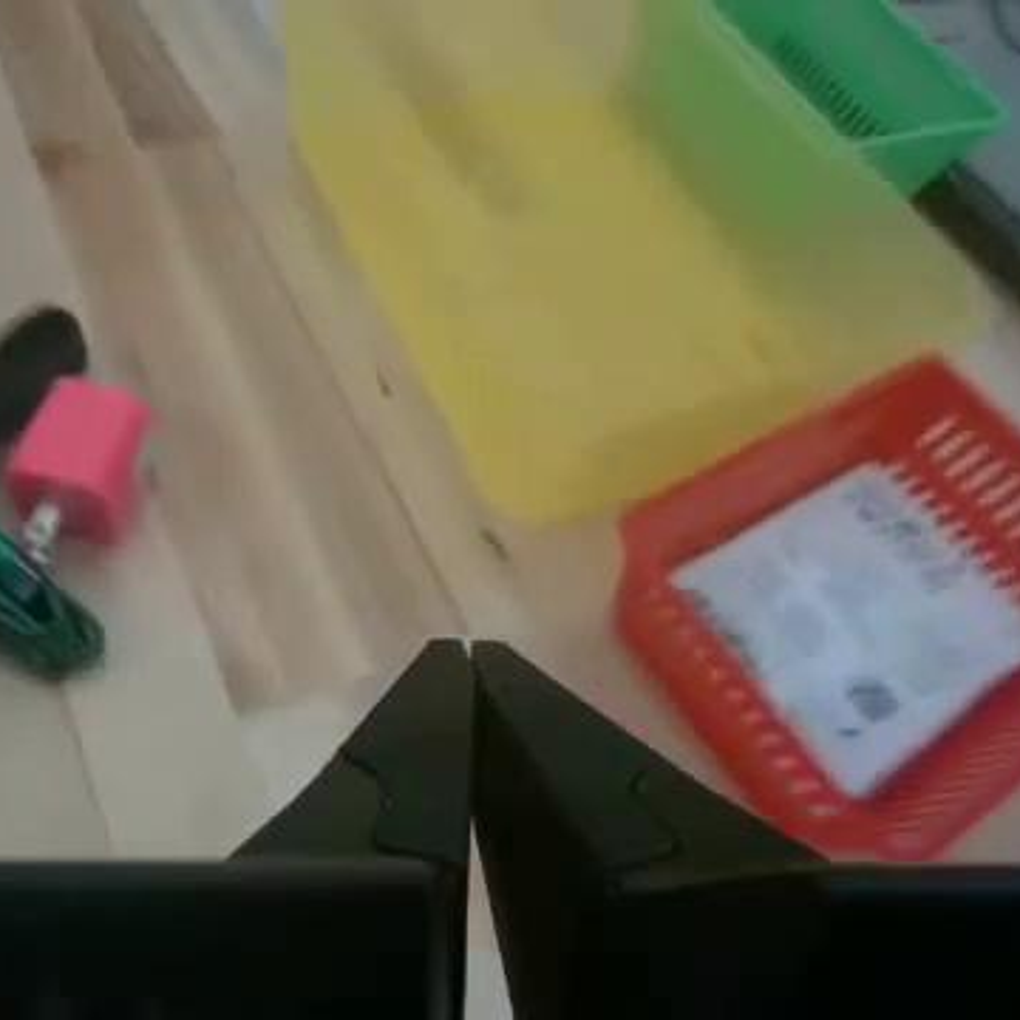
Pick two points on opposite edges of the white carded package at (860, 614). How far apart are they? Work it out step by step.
Real size: about 8.4 cm
Edge pixels: (779, 514), (951, 724)
Apparent size = sqrt((951 - 779)^2 + (724 - 514)^2) = 271 px
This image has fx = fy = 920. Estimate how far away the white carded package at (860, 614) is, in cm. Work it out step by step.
Distance from the camera = focal length * real size / apparent size = 920 * 8.4 / 271 = 28.5 cm
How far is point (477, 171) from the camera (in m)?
0.426
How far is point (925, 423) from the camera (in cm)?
32.3
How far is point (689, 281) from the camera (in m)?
0.404
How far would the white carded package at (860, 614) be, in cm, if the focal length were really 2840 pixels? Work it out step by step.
Distance from the camera = focal length * real size / apparent size = 2840 * 8.4 / 271 = 88.0 cm
